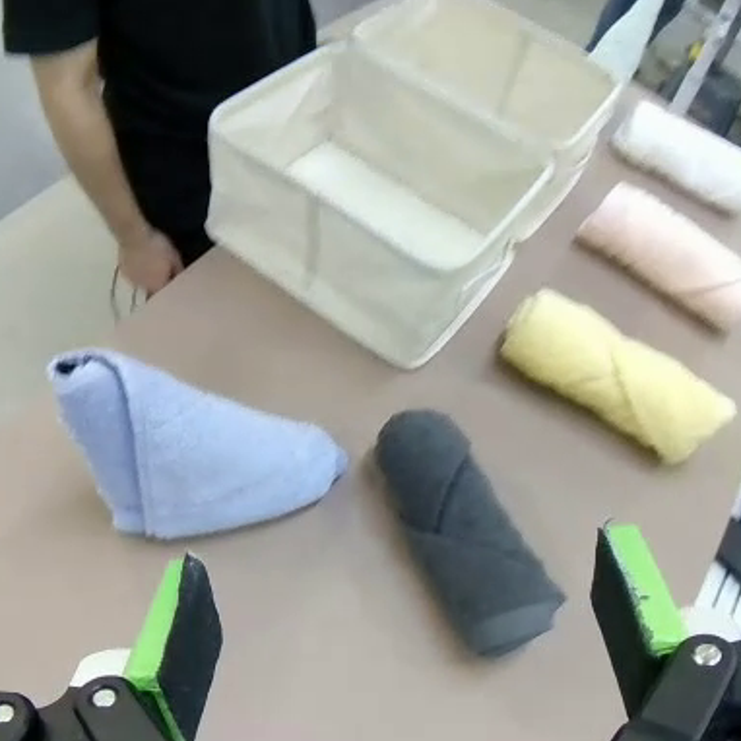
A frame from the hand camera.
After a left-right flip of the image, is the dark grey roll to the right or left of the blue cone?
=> left
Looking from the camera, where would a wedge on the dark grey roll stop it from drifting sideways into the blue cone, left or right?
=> left
